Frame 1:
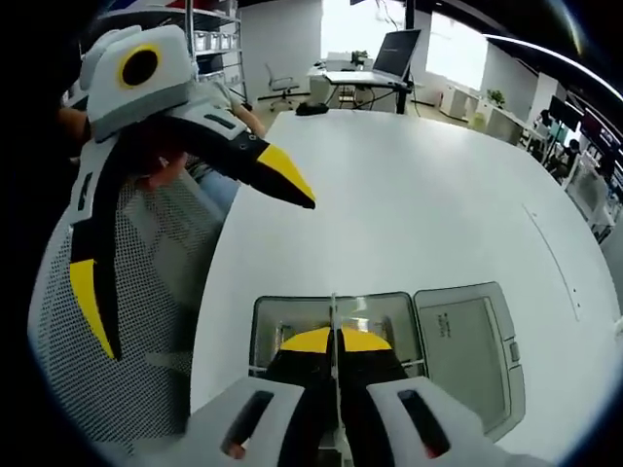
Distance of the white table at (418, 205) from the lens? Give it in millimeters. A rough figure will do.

Around 280 mm.

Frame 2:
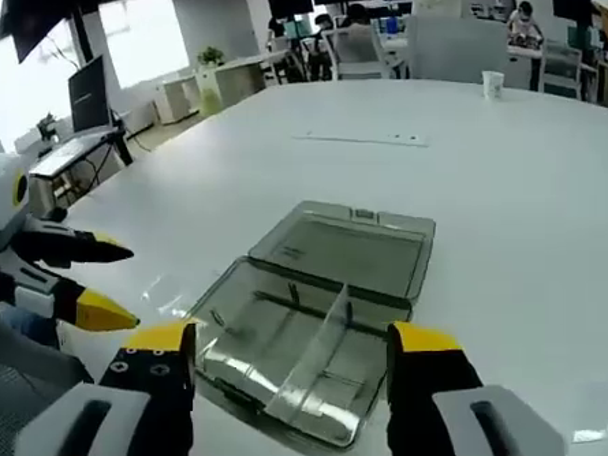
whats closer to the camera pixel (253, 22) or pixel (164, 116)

Pixel (164, 116).

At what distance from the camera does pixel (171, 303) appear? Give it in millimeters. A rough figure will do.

Around 293 mm.

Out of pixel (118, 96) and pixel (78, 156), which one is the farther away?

Pixel (118, 96).

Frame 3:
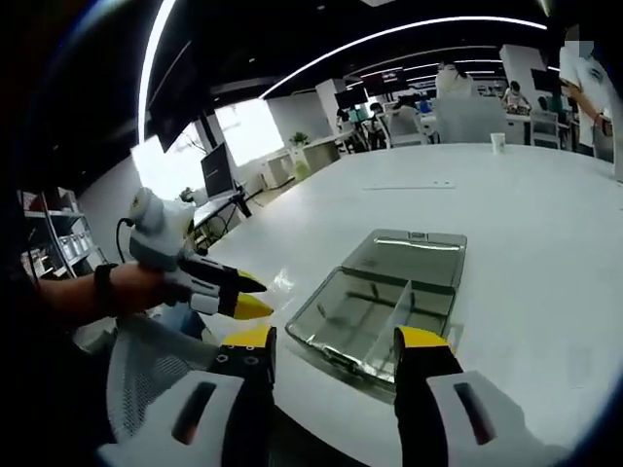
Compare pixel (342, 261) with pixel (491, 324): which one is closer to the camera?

Pixel (491, 324).

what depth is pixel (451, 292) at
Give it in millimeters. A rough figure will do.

Around 188 mm.

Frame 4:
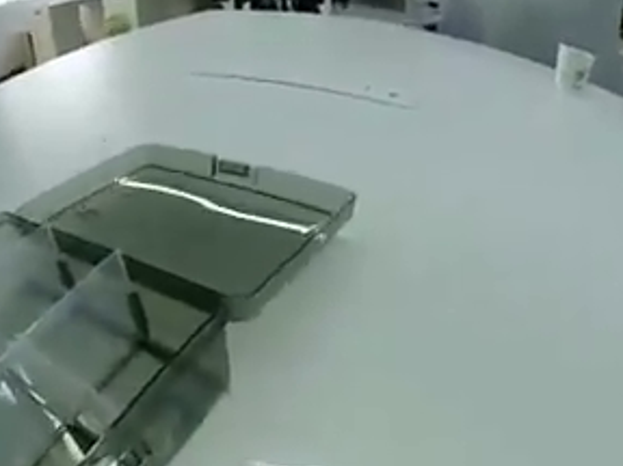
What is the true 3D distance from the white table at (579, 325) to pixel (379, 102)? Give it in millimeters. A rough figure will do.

Around 341 mm.

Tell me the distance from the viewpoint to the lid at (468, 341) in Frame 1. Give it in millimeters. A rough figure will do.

Around 132 mm.

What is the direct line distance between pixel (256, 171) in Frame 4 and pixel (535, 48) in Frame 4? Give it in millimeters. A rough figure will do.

Around 1070 mm.

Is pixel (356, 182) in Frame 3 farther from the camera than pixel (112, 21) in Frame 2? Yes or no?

No.

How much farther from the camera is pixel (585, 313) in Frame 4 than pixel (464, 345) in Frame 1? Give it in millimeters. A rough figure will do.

103 mm.

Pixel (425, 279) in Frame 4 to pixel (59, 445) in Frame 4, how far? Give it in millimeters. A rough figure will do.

Around 202 mm.

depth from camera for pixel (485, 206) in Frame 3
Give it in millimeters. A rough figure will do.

Around 344 mm.

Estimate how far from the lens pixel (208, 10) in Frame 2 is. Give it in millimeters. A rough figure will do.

Around 4455 mm.

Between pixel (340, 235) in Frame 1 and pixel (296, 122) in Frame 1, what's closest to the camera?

Pixel (340, 235) in Frame 1.

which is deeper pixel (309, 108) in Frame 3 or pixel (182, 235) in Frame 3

Pixel (309, 108) in Frame 3.

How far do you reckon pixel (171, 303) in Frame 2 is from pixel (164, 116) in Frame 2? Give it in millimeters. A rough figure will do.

Around 4902 mm.

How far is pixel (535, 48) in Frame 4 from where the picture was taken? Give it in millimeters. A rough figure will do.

Around 1024 mm.

